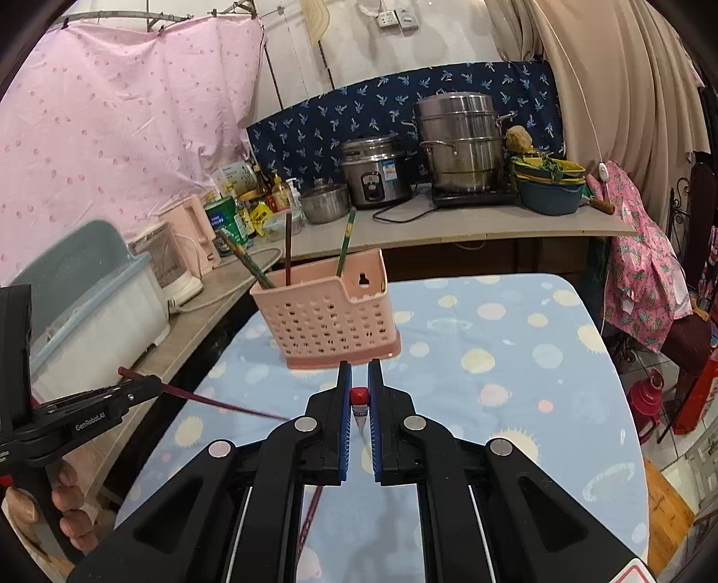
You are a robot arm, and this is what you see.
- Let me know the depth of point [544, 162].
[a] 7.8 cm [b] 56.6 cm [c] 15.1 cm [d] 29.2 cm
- b
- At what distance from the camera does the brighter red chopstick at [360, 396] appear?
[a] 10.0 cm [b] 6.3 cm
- a
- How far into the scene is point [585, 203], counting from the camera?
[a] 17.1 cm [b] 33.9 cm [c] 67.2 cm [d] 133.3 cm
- c
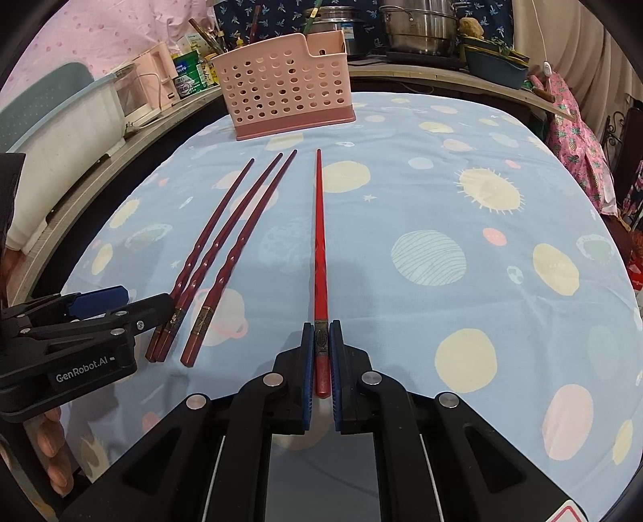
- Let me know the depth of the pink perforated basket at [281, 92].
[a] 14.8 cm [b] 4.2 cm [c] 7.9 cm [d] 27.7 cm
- d
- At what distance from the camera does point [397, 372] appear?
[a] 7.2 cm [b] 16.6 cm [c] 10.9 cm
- c
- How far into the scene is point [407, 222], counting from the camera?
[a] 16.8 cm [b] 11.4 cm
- a
